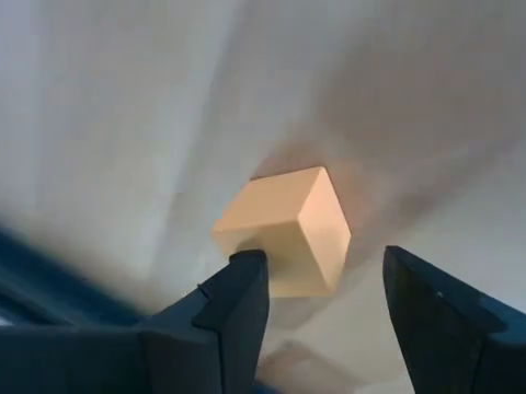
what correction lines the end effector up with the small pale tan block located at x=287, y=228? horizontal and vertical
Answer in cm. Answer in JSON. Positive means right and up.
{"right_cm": -1.2, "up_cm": 1.8}
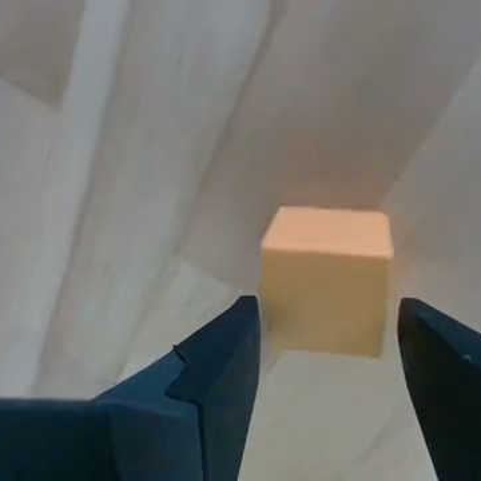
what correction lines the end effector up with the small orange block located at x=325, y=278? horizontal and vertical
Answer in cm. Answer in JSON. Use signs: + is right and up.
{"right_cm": -0.2, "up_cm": 1.4}
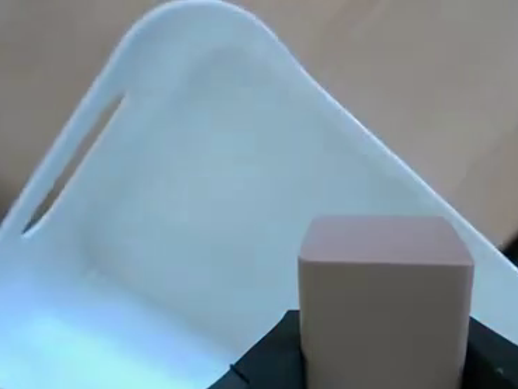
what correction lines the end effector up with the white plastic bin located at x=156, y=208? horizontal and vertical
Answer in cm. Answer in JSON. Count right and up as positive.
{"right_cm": -8.8, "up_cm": 0.5}
